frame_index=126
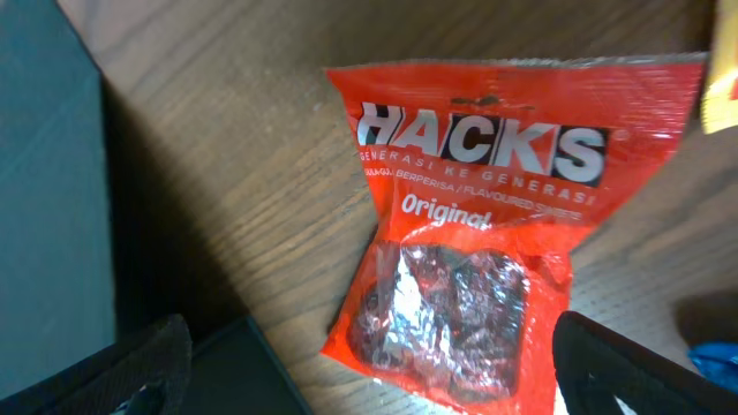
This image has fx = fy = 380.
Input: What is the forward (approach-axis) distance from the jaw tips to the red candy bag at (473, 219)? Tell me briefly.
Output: About 4.9 cm along the axis.
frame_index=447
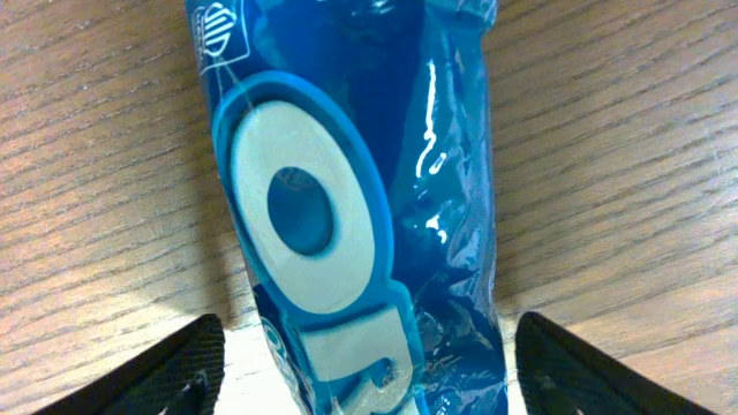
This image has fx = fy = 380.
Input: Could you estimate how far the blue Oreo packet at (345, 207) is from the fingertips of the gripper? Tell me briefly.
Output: Around 5.8 cm to the blue Oreo packet at (345, 207).
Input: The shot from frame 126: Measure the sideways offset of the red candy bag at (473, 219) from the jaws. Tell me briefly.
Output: For the red candy bag at (473, 219): 3.8 cm to the right.
